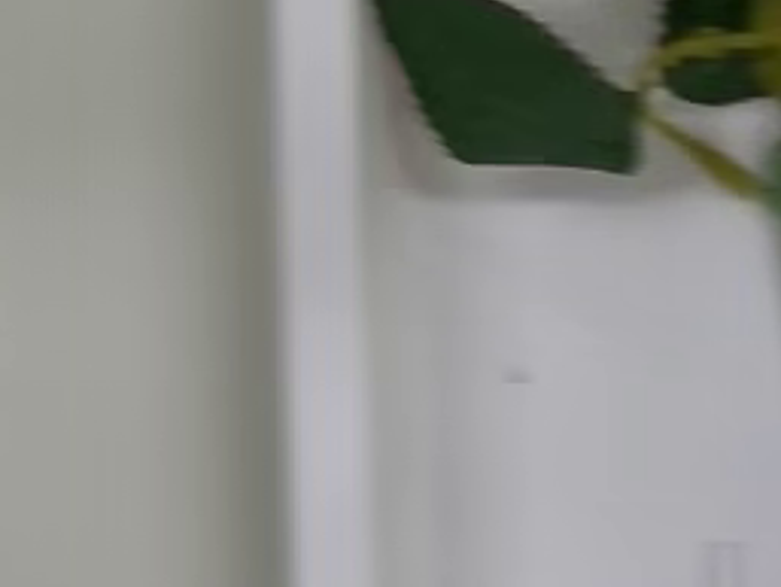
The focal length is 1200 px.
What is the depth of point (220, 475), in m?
0.231
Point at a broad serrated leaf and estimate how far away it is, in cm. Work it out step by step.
Position in the image: (487, 83)
Edges: (396, 52), (638, 133)
Span in the image = sqrt((638 - 396)^2 + (133 - 52)^2) = 255 px
Actual span ≈ 4.4 cm
Depth = focal length * actual span / span in the image = 1200 * 4.4 / 255 = 20.7 cm
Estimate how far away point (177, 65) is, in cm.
23.1
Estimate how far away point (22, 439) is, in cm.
23.8
